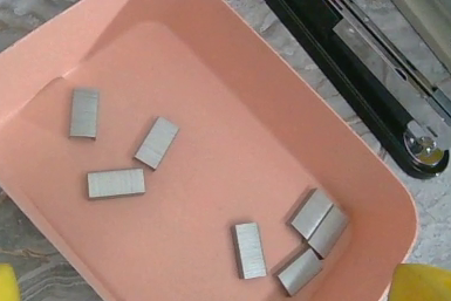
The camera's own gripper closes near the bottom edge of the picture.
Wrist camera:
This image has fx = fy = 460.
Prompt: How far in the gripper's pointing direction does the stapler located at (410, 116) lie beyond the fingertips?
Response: 17.1 centimeters

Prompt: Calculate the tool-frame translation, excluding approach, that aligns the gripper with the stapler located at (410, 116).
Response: right: 12.0 centimeters; down: 4.1 centimeters

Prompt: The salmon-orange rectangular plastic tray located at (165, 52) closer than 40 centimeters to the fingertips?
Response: yep

